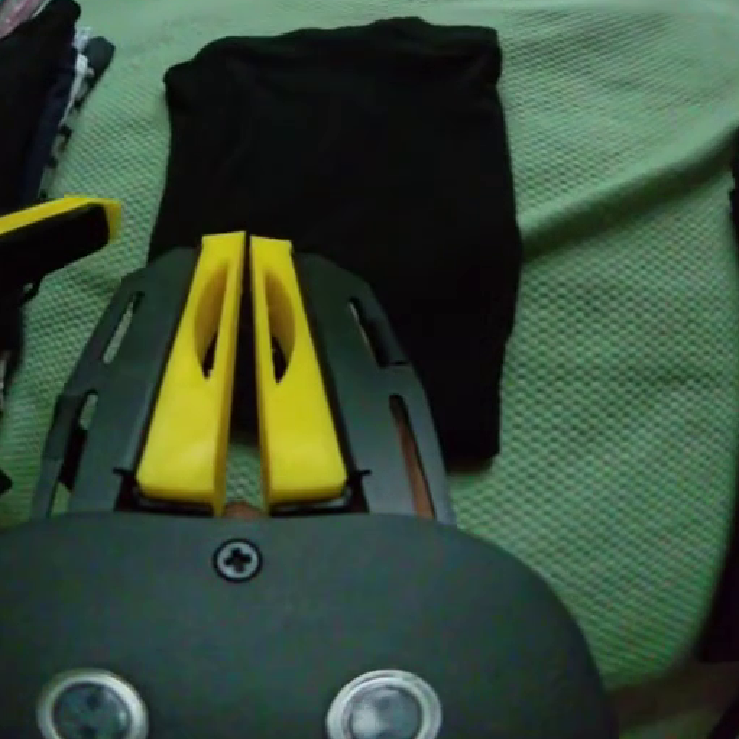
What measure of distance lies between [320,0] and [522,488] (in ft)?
1.681

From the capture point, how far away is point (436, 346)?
27.7 cm

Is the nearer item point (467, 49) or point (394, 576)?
point (394, 576)

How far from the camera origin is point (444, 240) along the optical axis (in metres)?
0.276

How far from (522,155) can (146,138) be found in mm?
349

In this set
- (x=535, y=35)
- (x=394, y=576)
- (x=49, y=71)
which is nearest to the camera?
(x=394, y=576)

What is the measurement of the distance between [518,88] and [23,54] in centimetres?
52.2

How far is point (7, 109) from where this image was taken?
222 millimetres

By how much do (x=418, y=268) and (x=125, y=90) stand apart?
1.214 feet

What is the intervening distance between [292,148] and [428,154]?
10.8 centimetres

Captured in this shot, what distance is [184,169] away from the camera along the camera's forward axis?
0.926ft

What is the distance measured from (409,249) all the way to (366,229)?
34mm

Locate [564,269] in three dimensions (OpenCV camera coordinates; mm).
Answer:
(151, -66, 292)

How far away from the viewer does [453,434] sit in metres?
0.274

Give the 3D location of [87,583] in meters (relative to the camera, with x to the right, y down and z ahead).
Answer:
(-0.035, 0.033, 0.045)

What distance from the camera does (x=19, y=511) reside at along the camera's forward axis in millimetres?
280

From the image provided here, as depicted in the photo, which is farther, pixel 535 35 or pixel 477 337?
pixel 535 35

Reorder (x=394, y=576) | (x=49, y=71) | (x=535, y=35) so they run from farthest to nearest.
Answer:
(x=535, y=35) → (x=49, y=71) → (x=394, y=576)

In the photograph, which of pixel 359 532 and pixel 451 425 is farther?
pixel 451 425

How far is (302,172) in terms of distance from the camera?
0.918 ft

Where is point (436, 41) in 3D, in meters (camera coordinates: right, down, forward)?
(0.080, -0.282, 0.288)

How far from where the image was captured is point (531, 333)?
0.291m

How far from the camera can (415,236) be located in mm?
278
